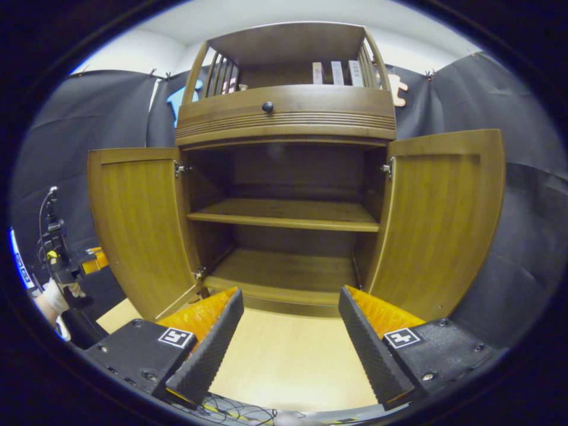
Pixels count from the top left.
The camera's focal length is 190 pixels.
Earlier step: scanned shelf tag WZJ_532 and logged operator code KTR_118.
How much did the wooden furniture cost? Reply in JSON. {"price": null, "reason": "can't tell from the photo"}
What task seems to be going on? Opening or closing the doors
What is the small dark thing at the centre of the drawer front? It is a round drawer knob.
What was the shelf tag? WZJ_532
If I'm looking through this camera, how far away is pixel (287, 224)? Maybe 46.0 cm.
